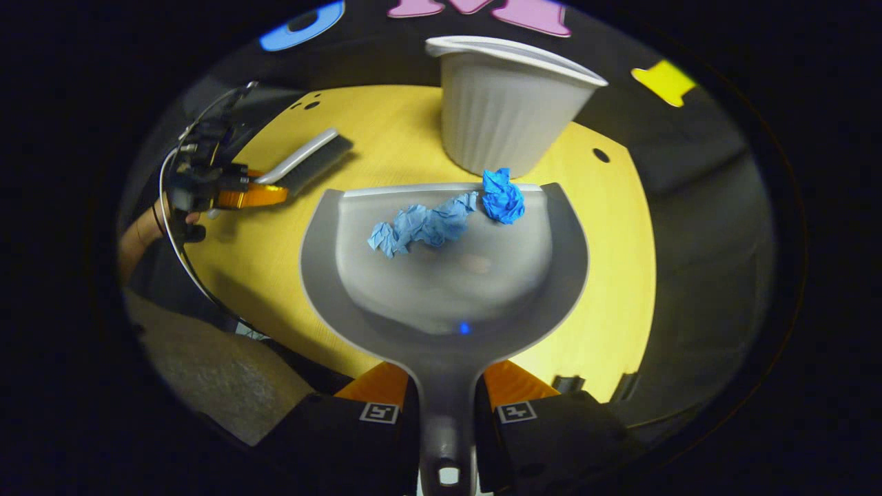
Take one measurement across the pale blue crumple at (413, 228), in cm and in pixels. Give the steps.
Actual size ≈ 8.4 cm
Edges: (367, 240), (467, 215)
Apparent size = sqrt((467 - 367)^2 + (240 - 215)^2) = 103 px
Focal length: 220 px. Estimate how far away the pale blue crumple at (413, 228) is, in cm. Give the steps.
Depth = focal length * actual size / apparent size = 220 * 8.4 / 103 = 17.9 cm
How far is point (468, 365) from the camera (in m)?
0.110
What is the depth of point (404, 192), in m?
0.176
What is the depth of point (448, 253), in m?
0.170
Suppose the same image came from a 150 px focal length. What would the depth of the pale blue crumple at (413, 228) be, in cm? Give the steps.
Depth = focal length * actual size / apparent size = 150 * 8.4 / 103 = 12.2 cm
